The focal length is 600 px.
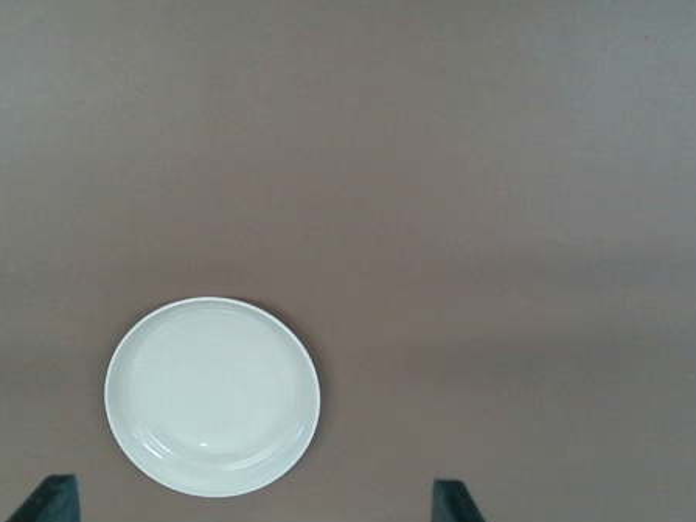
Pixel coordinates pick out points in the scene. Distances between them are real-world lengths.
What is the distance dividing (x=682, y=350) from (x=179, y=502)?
0.51m

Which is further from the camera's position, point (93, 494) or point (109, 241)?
point (93, 494)

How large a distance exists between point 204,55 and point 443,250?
0.889 ft

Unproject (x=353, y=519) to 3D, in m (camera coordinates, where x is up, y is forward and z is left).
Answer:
(-0.262, 0.603, -0.005)

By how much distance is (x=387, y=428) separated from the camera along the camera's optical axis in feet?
1.92

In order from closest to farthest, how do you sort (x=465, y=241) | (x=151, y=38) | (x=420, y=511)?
(x=151, y=38) < (x=465, y=241) < (x=420, y=511)

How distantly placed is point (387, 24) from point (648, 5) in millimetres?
219

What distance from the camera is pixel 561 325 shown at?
0.58 metres

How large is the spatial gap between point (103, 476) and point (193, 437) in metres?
0.10

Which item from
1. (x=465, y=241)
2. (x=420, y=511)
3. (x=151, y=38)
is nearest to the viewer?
(x=151, y=38)

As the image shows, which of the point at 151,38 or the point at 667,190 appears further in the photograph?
the point at 667,190

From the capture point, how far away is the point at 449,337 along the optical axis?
571 millimetres

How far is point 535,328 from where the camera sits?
22.63 inches

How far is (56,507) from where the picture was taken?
0.424 feet

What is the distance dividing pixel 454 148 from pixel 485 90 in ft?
0.18

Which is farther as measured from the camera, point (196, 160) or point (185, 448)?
point (185, 448)

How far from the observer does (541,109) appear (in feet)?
1.76

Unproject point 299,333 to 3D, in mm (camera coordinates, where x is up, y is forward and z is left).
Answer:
(-68, 561, 46)

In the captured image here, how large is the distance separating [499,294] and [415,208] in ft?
0.37

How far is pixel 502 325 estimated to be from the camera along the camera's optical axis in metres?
0.57

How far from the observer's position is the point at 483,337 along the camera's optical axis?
1.881ft

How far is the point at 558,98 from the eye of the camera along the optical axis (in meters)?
0.54

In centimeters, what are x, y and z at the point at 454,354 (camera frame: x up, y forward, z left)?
(-8.9, 57.4, -9.9)
